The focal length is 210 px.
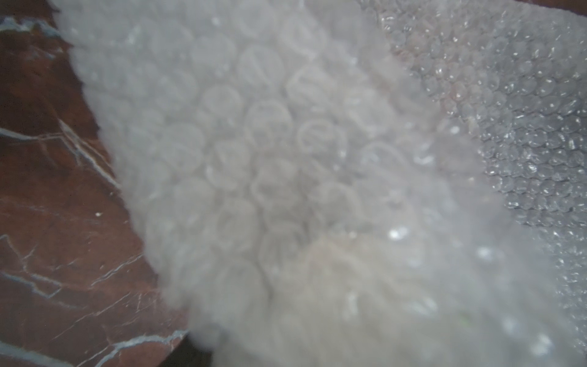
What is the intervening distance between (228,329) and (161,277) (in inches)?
1.91

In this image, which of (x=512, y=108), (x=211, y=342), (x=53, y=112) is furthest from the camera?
(x=512, y=108)

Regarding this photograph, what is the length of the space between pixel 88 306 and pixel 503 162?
0.825 ft

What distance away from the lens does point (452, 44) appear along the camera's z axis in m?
0.118

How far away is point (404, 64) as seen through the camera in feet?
0.377

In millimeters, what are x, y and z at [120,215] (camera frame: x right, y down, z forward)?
(-84, 15, 101)

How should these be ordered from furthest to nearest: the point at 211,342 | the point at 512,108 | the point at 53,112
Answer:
the point at 512,108 > the point at 53,112 > the point at 211,342

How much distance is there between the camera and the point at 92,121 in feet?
0.312

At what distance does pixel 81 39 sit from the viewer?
0.090 meters

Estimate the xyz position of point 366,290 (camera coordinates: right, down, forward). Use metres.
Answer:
(0.035, 0.048, 0.098)

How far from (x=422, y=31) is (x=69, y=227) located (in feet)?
0.673

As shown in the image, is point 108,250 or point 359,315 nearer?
point 359,315

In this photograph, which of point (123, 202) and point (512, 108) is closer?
point (123, 202)

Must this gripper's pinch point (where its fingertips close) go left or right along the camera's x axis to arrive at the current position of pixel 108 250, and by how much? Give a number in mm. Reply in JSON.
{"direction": "left", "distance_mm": 91}

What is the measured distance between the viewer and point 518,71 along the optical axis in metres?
0.126

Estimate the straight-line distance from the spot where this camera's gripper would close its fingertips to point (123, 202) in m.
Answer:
0.093

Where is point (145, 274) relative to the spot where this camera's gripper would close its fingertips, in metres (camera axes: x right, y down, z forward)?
(-0.075, -0.006, 0.010)

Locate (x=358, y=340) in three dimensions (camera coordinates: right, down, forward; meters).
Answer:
(0.025, 0.056, 0.078)

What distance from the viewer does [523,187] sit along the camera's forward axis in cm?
13.6

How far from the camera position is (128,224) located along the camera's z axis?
0.102 m

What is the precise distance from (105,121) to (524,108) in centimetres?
23.6

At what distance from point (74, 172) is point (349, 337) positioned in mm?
139

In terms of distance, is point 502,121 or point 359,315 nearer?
point 359,315

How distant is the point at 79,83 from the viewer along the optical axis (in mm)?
92

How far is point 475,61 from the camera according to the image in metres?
0.122

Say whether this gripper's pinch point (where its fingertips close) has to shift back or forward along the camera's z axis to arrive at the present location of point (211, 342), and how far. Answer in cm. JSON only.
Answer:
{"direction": "back", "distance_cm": 2.6}

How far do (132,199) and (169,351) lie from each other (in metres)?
0.079
